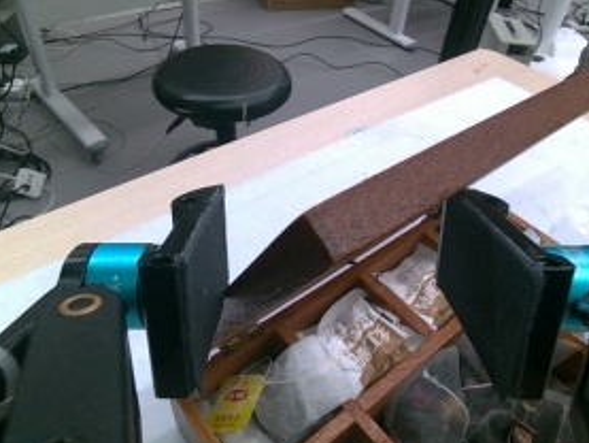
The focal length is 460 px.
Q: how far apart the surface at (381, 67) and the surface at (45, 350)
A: 2.206 meters
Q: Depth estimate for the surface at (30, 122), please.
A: 1.607 meters
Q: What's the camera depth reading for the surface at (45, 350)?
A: 0.061 meters
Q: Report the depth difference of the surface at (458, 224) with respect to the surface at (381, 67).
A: -2.000 meters
